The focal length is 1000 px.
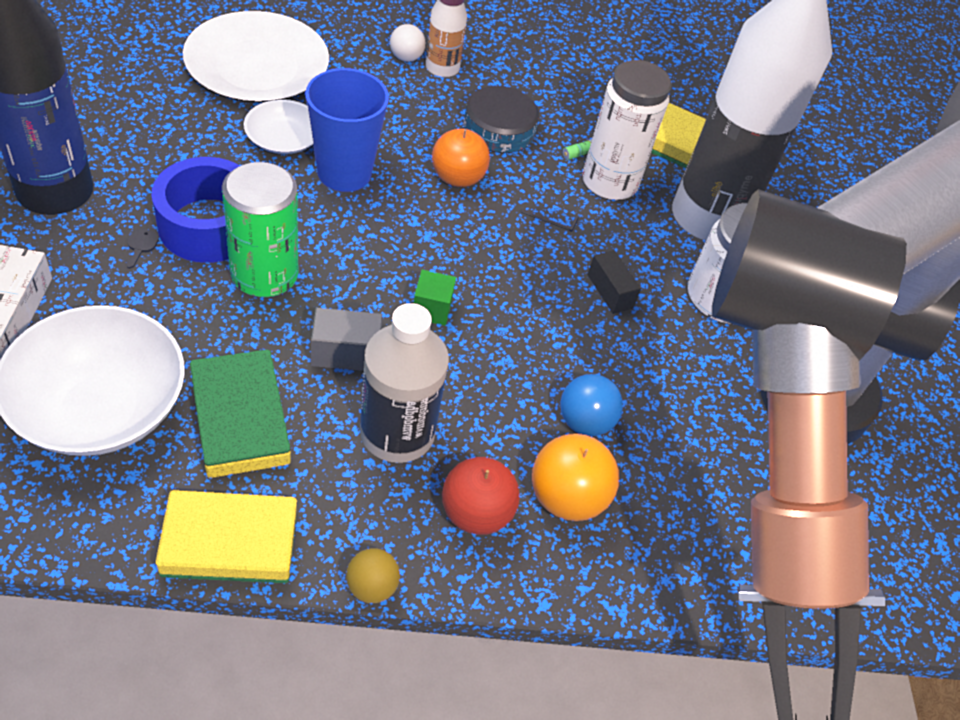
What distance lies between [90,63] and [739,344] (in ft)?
2.604

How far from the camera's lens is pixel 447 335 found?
98.6cm

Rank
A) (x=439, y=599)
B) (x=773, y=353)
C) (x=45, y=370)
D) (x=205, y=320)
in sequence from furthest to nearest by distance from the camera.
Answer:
(x=205, y=320), (x=45, y=370), (x=439, y=599), (x=773, y=353)

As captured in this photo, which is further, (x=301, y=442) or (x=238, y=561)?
(x=301, y=442)

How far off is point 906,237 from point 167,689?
1.351 meters

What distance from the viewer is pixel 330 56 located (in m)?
1.220

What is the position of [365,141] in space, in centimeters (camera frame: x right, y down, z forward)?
(-11.7, -22.3, 102.7)

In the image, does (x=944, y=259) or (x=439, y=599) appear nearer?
(x=944, y=259)

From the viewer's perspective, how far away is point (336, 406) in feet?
3.016

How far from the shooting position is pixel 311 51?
1201 mm

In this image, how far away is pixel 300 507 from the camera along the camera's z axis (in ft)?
2.800

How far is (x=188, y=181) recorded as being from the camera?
40.21 inches

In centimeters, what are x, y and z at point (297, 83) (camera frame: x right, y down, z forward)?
(-21.1, -32.0, 116.5)

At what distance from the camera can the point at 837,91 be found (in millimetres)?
1318

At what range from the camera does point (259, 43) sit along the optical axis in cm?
121.1

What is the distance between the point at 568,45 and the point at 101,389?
0.745 metres

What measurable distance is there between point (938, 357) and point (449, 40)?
65.2 centimetres
